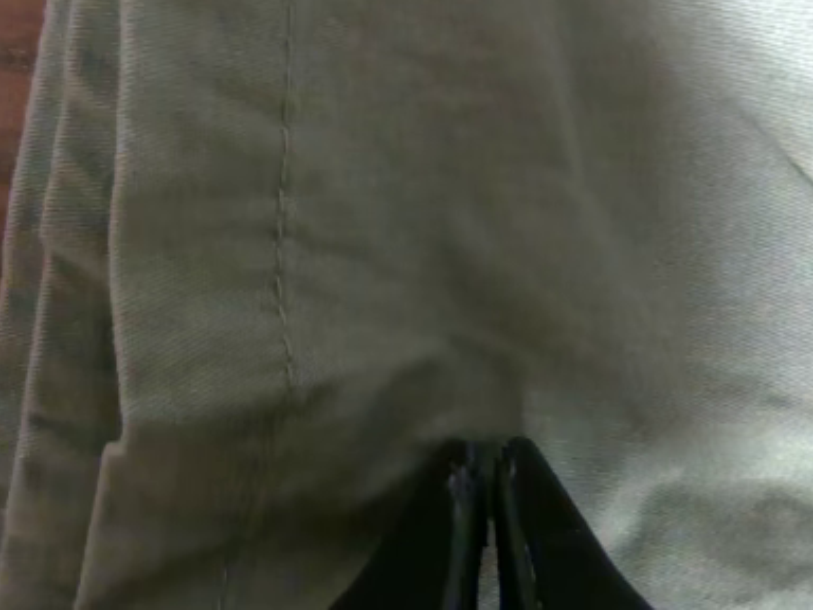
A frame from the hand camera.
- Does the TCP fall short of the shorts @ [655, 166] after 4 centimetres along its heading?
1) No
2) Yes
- 1) No
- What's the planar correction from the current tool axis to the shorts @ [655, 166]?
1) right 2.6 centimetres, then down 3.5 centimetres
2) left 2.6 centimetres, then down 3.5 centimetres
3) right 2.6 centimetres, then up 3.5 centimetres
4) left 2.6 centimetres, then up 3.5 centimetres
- 3) right 2.6 centimetres, then up 3.5 centimetres
